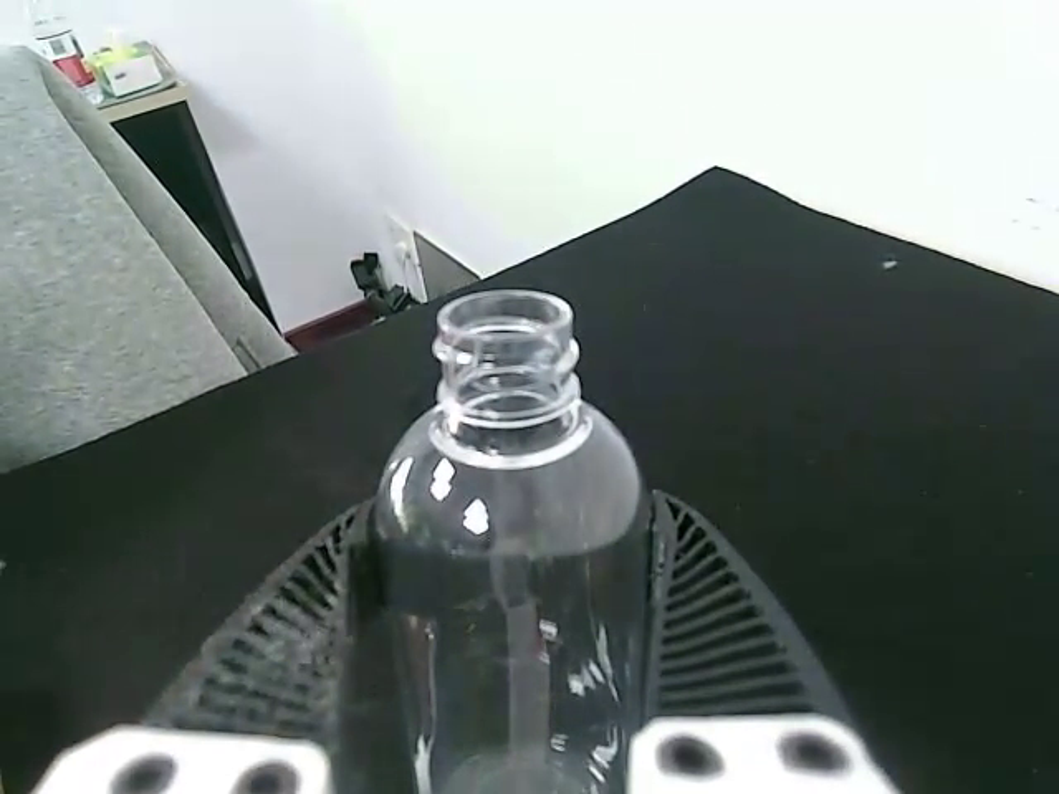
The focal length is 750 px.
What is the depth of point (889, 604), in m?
0.27
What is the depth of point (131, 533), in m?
0.38
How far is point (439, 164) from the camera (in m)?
1.01
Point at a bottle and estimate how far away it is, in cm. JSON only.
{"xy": [508, 520], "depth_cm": 11.5}
